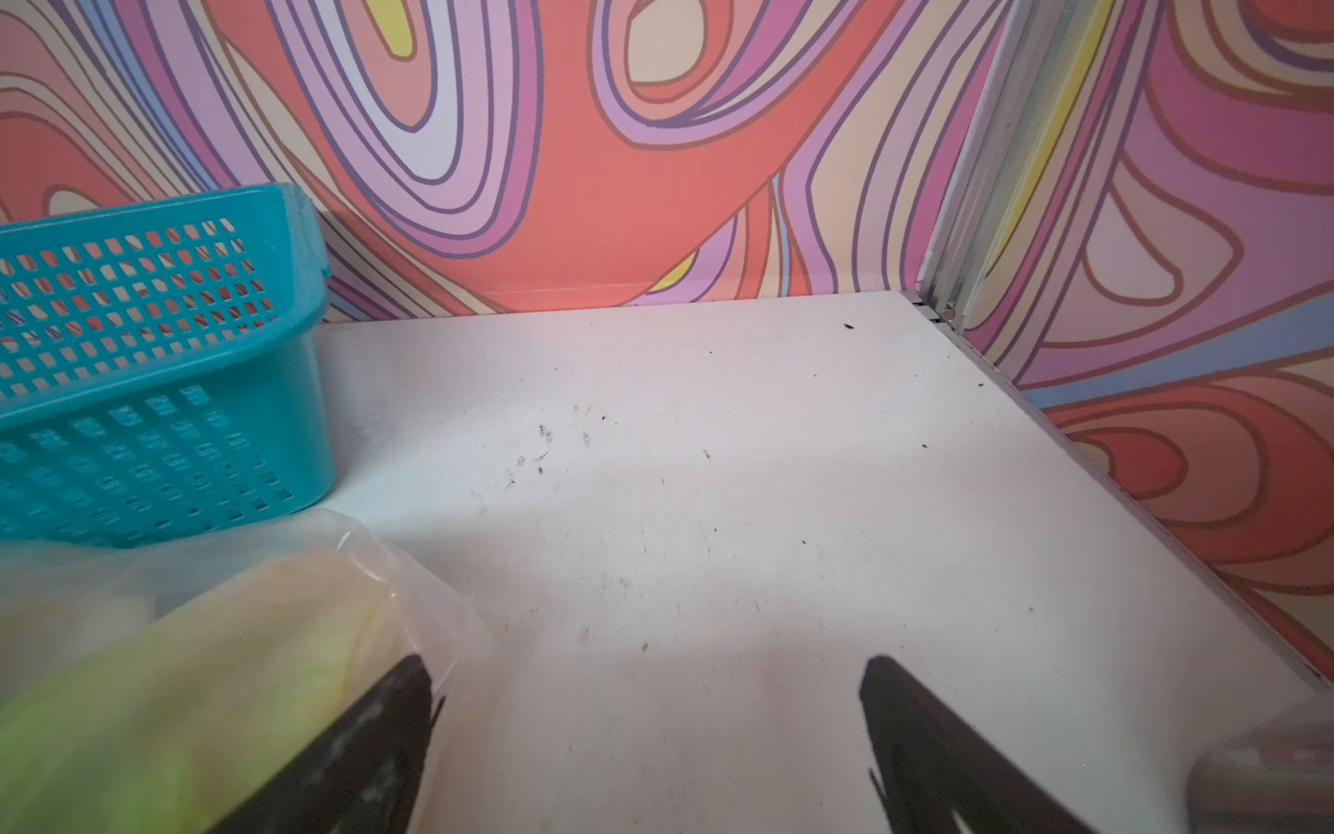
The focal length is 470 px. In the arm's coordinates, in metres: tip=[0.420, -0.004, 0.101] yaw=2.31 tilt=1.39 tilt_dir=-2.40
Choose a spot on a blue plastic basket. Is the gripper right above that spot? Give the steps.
Blue plastic basket: pixel (164, 436)
Spot straight below the gripper: (649, 831)
Error right in the image ≈ -0.198 m
Error up in the image ≈ 0.099 m
Image right, in the arm's axes = (cos(yaw), sin(yaw)) = (cos(2.31), sin(2.31)) = (-0.674, 0.739)
Image up, in the arm's axes = (-sin(yaw), cos(yaw)) = (-0.739, -0.674)
Move = error right × image right + error up × image up = -0.198 × (-0.674, 0.739) + 0.099 × (-0.739, -0.674) = (0.060, -0.213) m
Target = tip + move = (0.420, -0.004) + (0.060, -0.213) = (0.480, -0.217) m
Distance to move = √(0.060² + (-0.213)²) = 0.221 m
Lined up (within 0.02 m)? 0.221 ≥ 0.02, so no
